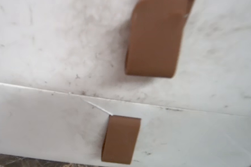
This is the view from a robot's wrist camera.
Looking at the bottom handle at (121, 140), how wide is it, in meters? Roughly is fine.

Just about 0.02 m.

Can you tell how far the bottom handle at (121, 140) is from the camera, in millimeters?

Around 122 mm.

